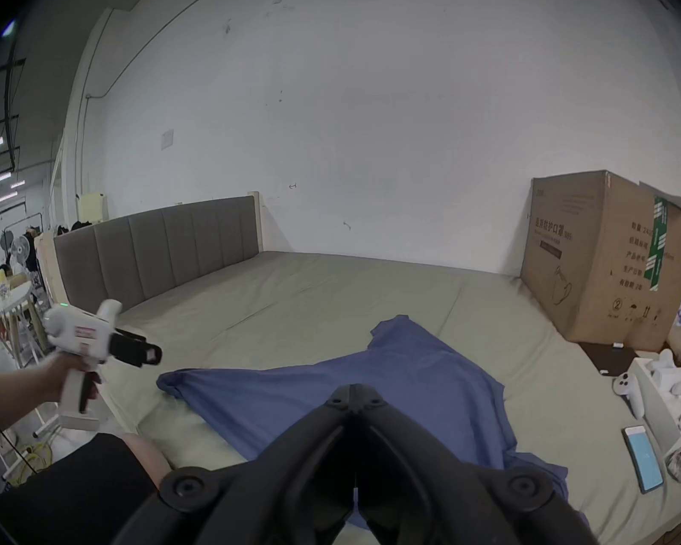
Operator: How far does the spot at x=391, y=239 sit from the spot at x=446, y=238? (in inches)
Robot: about 11.2 in
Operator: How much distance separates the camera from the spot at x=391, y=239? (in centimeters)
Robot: about 123.6 cm
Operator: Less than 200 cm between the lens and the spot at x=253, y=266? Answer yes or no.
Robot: yes
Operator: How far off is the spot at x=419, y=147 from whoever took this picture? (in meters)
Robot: about 1.040 m
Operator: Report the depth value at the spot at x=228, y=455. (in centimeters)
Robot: about 26.9 cm
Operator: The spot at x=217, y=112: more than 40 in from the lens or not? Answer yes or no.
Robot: yes
